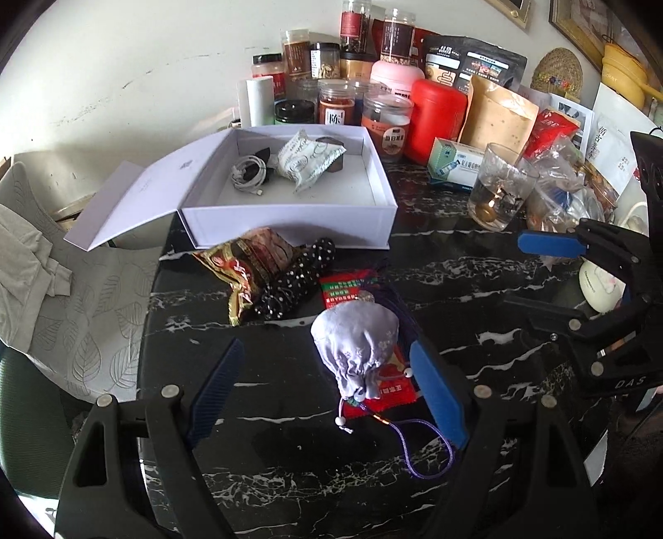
How much distance lies between point (342,58) and point (455,95), point to point?
(1) 25 centimetres (2) 51 centimetres
1
How far is it from point (321,211) over to point (229,333)?
(1) 25 centimetres (2) 14 centimetres
2
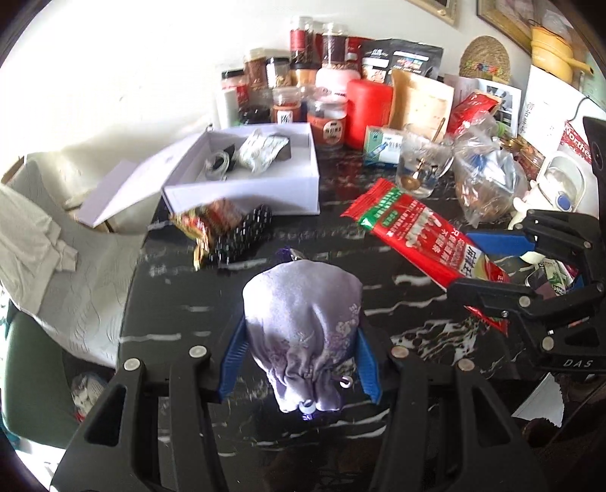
How much distance lies between point (356,440) and point (301,61), point to point?
(1) 70 centimetres (2) 118 centimetres
1
How far is it from point (236,85) over to point (358,383)?
(1) 36 centimetres (2) 64 centimetres (3) 202 centimetres (4) 113 centimetres
2
